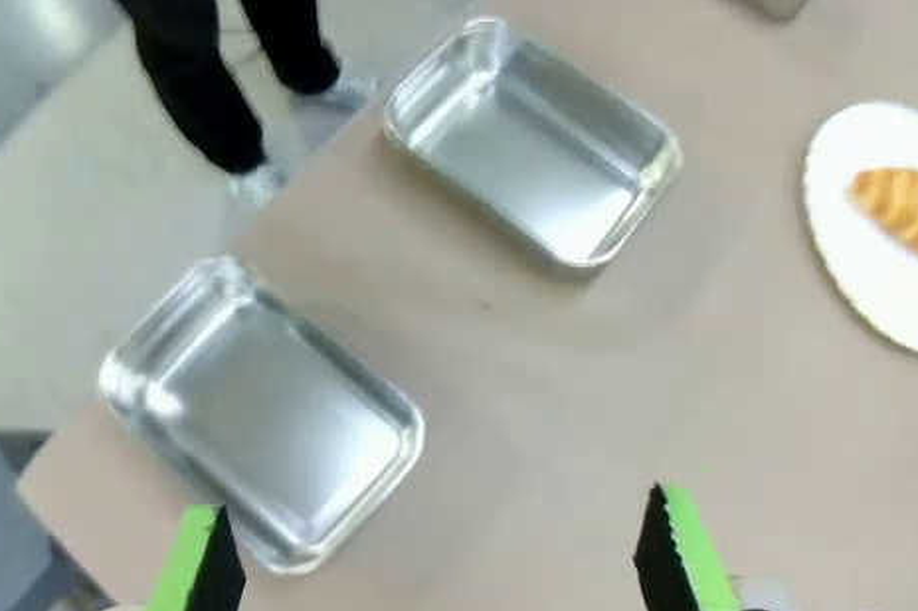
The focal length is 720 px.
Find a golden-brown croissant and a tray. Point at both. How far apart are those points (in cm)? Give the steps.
Golden-brown croissant: at (913, 206), depth ≈ 44.5 cm
Tray: at (275, 424), depth ≈ 46.9 cm
Difference across the image ≈ 50.8 cm
Depth difference = 46.9 - 44.5 = 2.4 cm
Distance = √(difference across the image² + depth difference²) = √(50.8² + 2.4²) = 50.9 cm
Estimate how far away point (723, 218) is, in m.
0.494
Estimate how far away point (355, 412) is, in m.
0.465
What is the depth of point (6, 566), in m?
0.900
